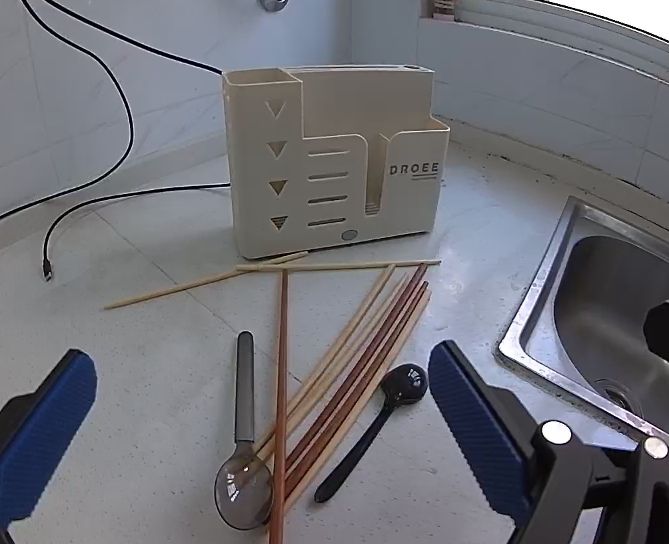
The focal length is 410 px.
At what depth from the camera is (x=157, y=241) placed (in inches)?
16.36

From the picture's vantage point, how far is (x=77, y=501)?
189 millimetres

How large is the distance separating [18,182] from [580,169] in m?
0.82

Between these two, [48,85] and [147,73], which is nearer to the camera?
[48,85]

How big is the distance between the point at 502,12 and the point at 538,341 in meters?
0.59

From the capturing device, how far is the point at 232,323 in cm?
33.0

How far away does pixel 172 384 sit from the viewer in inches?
10.84

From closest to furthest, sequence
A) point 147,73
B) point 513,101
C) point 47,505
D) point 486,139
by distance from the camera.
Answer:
point 47,505 < point 147,73 < point 513,101 < point 486,139

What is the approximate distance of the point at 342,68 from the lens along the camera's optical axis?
362mm

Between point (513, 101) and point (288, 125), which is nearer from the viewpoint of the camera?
point (288, 125)

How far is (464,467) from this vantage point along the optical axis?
0.24m

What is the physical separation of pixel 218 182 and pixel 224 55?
20.3 centimetres

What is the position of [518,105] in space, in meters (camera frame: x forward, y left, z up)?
(0.610, -0.327, 0.271)

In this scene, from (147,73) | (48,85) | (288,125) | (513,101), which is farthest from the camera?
(513,101)

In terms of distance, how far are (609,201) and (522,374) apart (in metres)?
0.45

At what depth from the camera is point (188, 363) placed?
0.959ft

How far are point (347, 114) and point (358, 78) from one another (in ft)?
0.12

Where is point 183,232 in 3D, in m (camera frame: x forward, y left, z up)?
(0.431, 0.167, 0.043)

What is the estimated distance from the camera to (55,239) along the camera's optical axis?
1.331 ft

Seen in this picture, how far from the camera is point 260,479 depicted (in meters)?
0.21

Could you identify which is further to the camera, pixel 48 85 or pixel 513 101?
pixel 513 101

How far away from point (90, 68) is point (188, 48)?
149 millimetres

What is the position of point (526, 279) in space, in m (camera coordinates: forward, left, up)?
(0.397, -0.203, -0.011)
